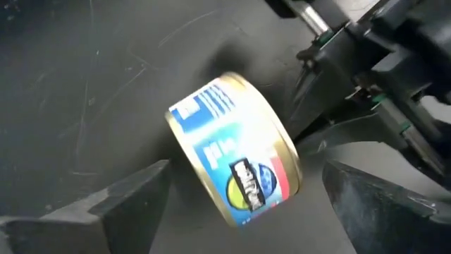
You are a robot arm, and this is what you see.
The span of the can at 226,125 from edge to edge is 0.047 meters.
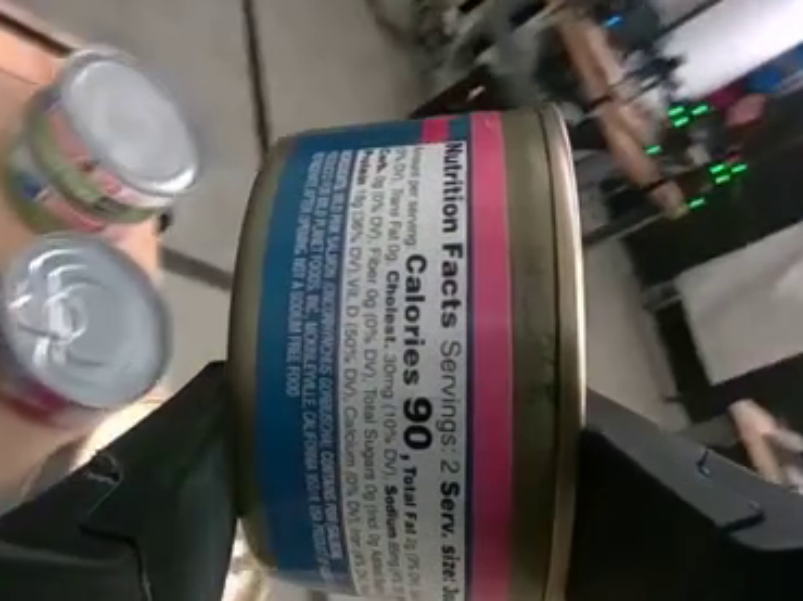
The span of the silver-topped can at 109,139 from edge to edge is 0.075 meters.
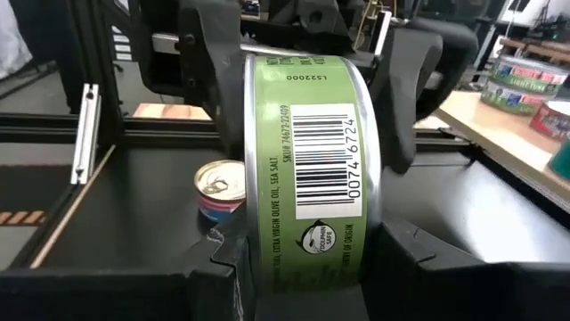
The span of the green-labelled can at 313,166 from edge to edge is 0.034 meters.
